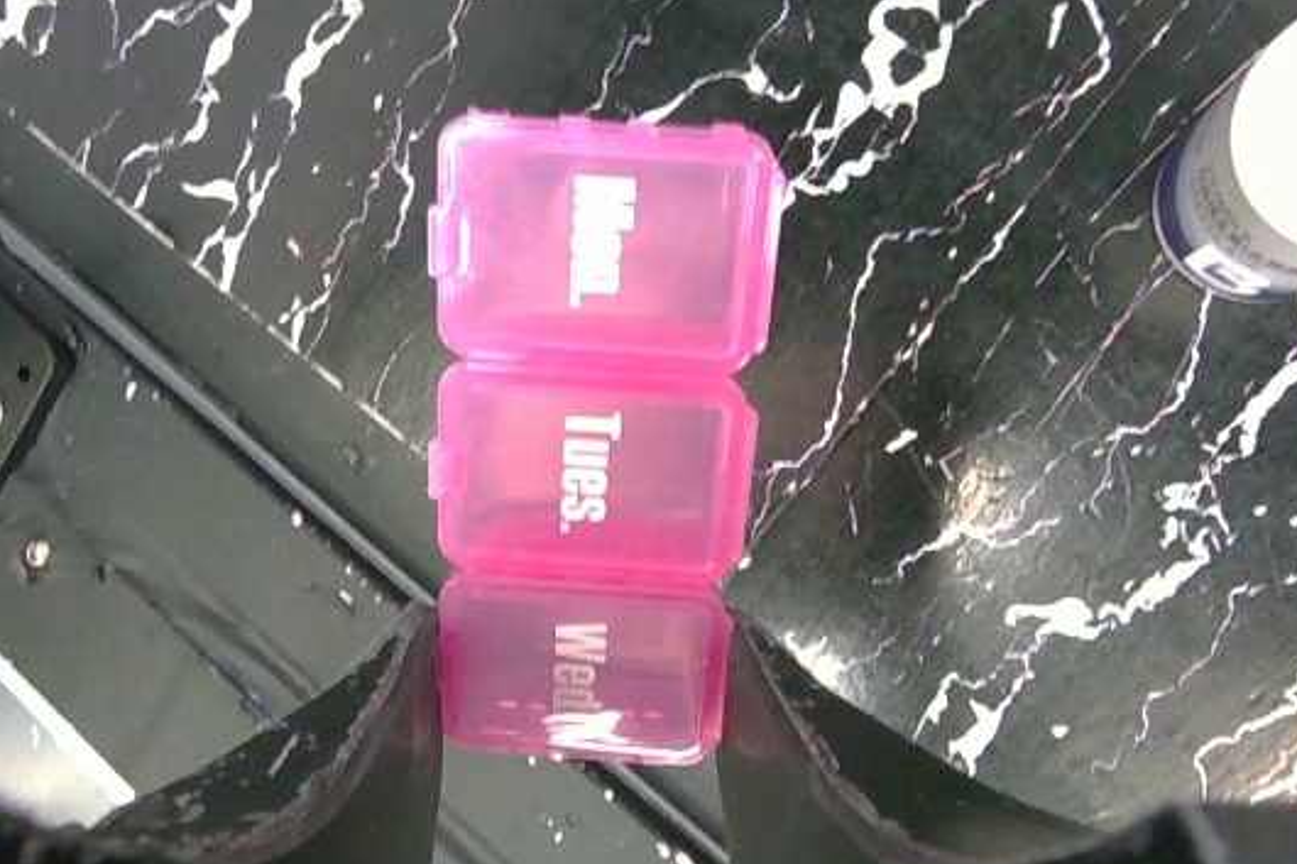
What would a ruler say the magenta pill box located at 610,478 is, lengthwise? I need it in cm. 4.0 centimeters
Tell me how wide the magenta pill box located at 610,478 is. I need it in cm. 2.7 centimeters
How far away does the white pill bottle sit from the point where this was shot? I need it in cm. 18.0 centimeters
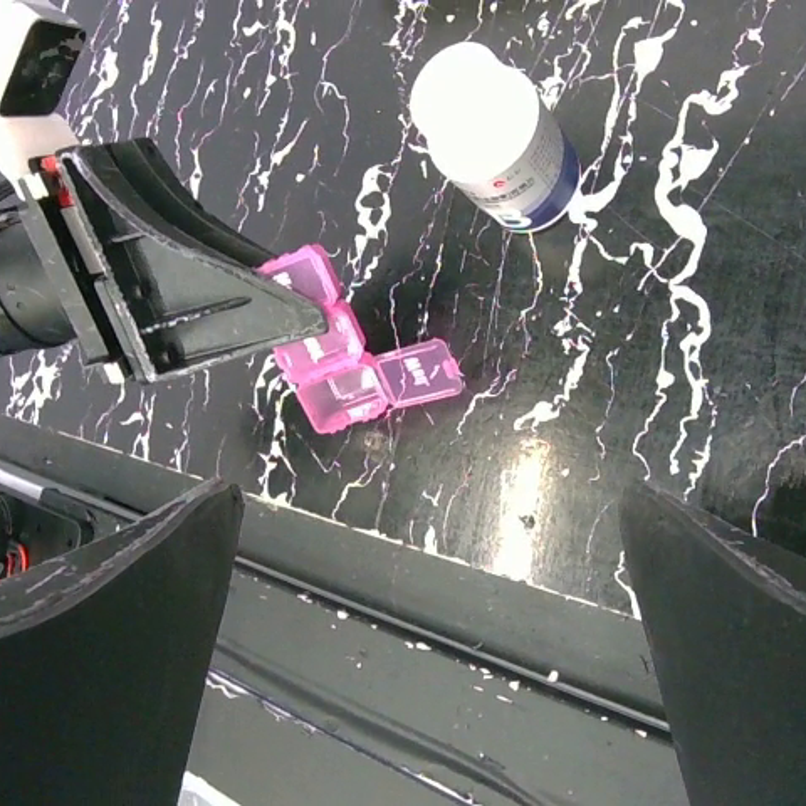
Tell me how wide the white pill bottle is. I need it in cm. 4.7 centimeters
How far away does the white pill bottle sit from the point where this was shot? I need it in cm. 25.6 centimeters
